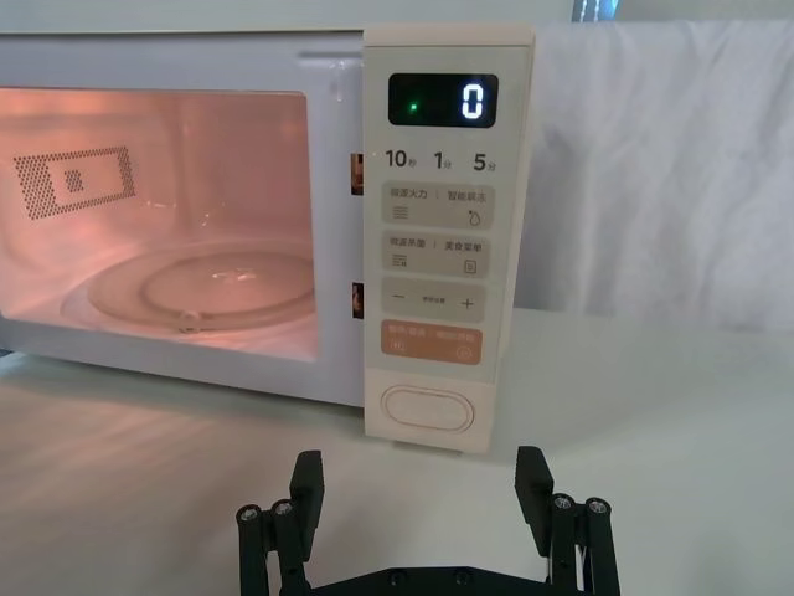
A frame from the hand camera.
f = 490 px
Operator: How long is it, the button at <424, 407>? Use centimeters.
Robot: approx. 5.7 centimeters
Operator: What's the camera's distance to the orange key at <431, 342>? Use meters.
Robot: approx. 0.283 meters
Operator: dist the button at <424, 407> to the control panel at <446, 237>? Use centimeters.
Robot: approx. 10.8 centimeters
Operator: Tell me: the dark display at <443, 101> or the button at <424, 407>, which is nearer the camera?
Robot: the dark display
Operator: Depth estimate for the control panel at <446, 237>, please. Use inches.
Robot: approx. 10.2 inches
